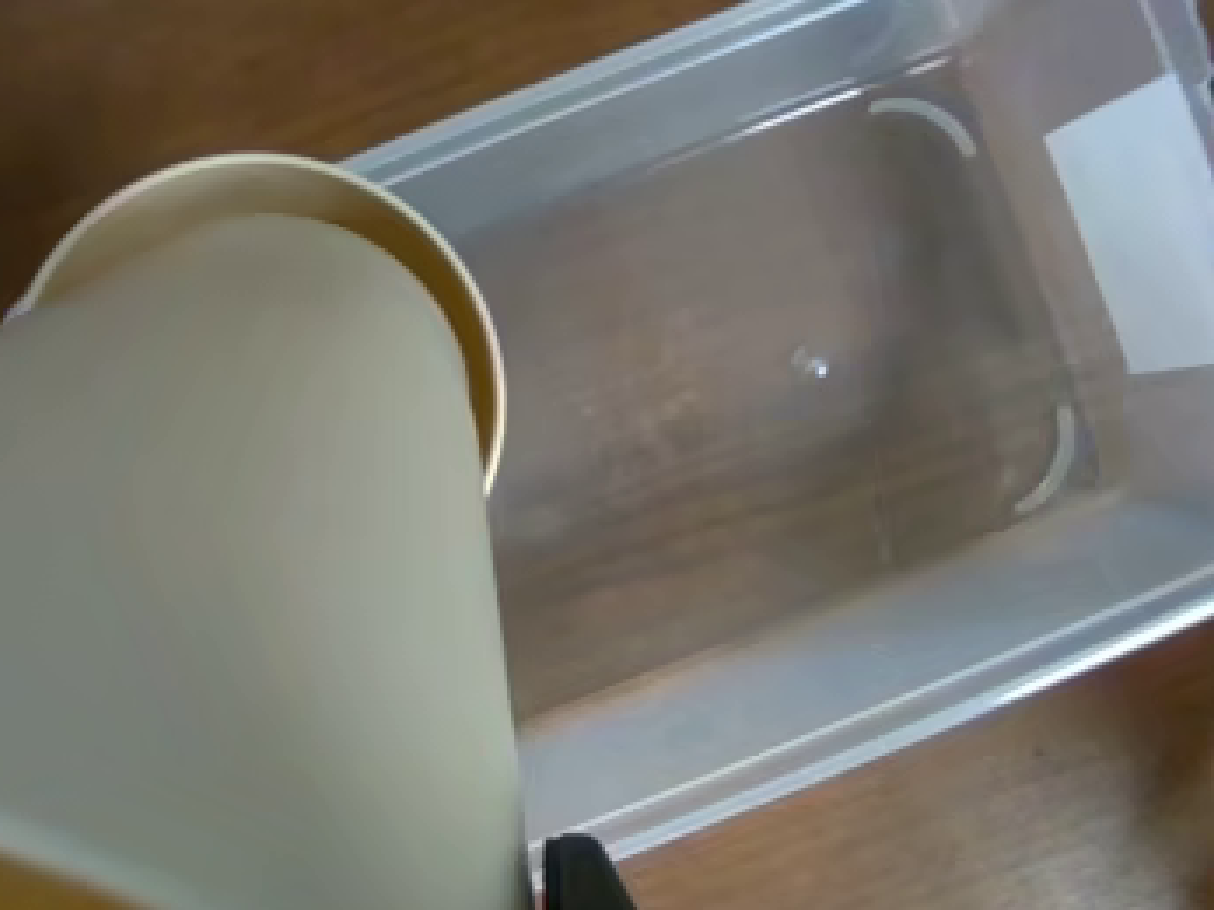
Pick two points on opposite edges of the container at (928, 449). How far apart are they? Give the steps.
True size ≈ 18.6 cm
Edge pixels: (723, 16), (978, 712)
Size in pixels = √((978 − 723)² + (712 − 16)²) = 741 px
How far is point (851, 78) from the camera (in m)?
0.372
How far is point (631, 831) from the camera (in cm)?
28.9
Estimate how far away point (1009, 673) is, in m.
0.293
